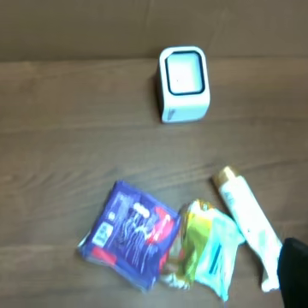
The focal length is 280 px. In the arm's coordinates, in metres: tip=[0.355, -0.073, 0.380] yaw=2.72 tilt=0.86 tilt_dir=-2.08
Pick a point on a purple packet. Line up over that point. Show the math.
Purple packet: pixel (132, 233)
Spot straight below the gripper: (104, 267)
Gap right in the image ≈ 0.041 m
Gap up in the image ≈ 0.048 m
Image right, in the arm's axes = (cos(yaw), sin(yaw)) = (cos(2.72), sin(2.72)) = (-0.912, 0.409)
Image up, in the arm's axes = (-sin(yaw), cos(yaw)) = (-0.409, -0.912)
Move = gap right × image right + gap up × image up = 0.041 × (-0.912, 0.409) + 0.048 × (-0.409, -0.912) = (-0.057, -0.027) m
Goal = tip + move = (0.355, -0.073) + (-0.057, -0.027) = (0.298, -0.100) m
Distance to move = √((-0.057)² + (-0.027)²) = 0.063 m
Lined up before the move (within 0.02 m)? 0.063 ≥ 0.02, so no
